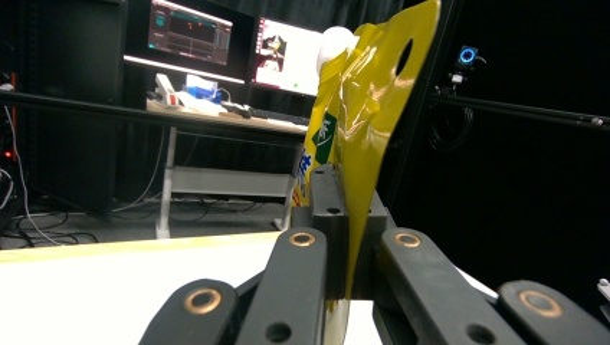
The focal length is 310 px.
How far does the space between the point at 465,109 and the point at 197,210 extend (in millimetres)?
1675

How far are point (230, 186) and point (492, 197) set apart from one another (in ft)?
4.408

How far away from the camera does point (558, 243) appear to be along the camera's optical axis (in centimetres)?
103.2

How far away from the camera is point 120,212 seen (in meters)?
1.799

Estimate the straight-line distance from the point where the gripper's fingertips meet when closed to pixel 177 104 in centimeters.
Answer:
119.1

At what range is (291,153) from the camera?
2045 millimetres

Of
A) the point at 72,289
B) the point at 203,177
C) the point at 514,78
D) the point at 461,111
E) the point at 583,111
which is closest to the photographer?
the point at 72,289

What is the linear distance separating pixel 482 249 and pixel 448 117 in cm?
58.0

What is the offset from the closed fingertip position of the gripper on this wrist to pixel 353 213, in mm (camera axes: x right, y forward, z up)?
(3, -32, -3)

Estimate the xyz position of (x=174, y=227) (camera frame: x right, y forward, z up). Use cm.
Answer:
(-76.6, 182.9, -32.3)

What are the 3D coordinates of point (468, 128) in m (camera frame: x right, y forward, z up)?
(0.680, 1.297, 0.185)

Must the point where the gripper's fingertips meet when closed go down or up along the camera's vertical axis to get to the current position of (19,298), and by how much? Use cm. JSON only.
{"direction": "down", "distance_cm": 12.9}

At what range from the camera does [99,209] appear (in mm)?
1490

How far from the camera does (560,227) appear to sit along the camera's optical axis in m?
1.029

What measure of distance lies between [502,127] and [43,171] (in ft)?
7.009

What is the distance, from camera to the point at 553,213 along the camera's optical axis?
1.047 metres

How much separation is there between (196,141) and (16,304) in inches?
58.61

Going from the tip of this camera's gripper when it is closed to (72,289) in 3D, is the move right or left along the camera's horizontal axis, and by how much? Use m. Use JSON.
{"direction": "left", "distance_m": 0.283}

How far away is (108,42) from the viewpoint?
4.150 ft

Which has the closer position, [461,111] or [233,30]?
[461,111]

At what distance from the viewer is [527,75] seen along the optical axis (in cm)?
113.8

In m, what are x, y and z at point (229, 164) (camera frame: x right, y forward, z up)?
(-0.457, 1.886, 0.050)

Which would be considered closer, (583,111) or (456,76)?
(583,111)

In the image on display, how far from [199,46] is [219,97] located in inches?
10.10

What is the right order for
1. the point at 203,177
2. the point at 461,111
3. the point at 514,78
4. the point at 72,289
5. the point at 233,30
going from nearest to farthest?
the point at 72,289 → the point at 514,78 → the point at 461,111 → the point at 233,30 → the point at 203,177

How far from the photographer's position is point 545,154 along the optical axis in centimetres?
106.7

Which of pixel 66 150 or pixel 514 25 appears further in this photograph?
pixel 66 150
